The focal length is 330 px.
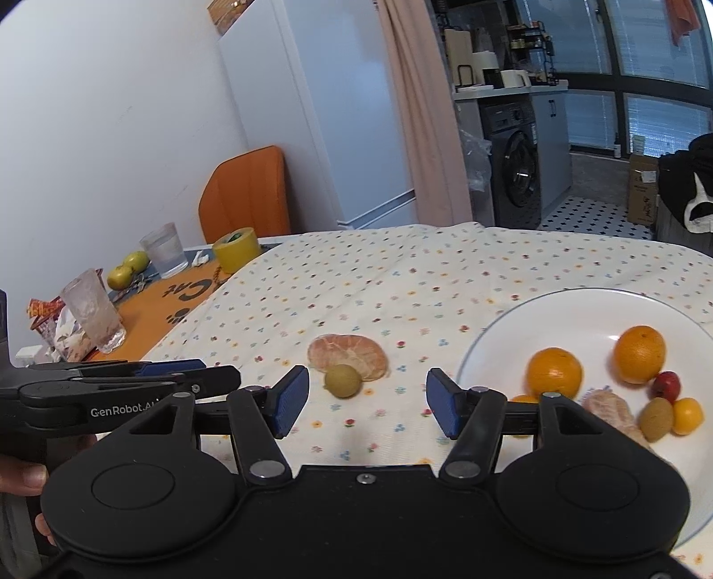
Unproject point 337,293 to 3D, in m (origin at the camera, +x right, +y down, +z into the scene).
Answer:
(-0.035, -0.001, 0.385)

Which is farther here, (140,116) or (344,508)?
(140,116)

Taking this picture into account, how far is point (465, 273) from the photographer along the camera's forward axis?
0.347 metres

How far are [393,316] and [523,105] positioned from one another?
1.799 meters

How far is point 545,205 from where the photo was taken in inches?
76.44

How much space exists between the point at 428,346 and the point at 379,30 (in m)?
1.123

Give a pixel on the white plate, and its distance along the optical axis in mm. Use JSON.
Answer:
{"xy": [490, 329], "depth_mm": 220}

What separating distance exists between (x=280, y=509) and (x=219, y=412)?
0.048 meters

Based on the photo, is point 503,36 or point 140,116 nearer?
point 140,116

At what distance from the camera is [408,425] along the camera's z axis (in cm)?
21.6

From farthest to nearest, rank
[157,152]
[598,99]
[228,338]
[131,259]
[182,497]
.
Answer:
[598,99] > [157,152] > [131,259] > [228,338] > [182,497]

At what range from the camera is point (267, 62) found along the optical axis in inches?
33.36

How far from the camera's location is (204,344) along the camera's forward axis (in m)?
0.348

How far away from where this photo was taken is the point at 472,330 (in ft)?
0.896

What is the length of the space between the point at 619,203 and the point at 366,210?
83.12 inches

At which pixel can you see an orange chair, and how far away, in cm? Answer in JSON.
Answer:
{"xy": [243, 191], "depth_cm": 115.6}

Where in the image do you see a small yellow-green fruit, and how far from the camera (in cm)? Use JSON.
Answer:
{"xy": [342, 380], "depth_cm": 24.4}

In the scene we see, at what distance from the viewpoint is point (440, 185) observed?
116.4 cm

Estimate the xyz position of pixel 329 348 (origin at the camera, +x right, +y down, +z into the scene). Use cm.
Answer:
(-3.1, 4.7, 28.0)

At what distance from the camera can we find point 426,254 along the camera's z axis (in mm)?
400
